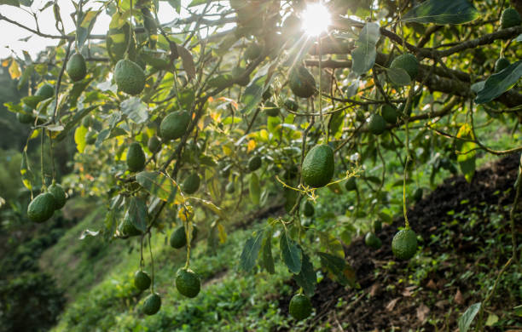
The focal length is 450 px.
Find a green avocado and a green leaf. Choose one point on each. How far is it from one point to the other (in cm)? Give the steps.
Green avocado: pixel (318, 166), depth ≈ 103.4 cm
Green leaf: pixel (365, 48), depth ≈ 97.5 cm
Offset across the image ≈ 27.3 cm
Depth offset = 103.4 - 97.5 = 5.9 cm
Distance = √(offset across the image² + depth offset²) = √(27.3² + 5.9²) = 27.9 cm
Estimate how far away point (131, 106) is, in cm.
117.6
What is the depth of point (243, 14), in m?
1.448
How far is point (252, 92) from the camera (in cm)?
114.8
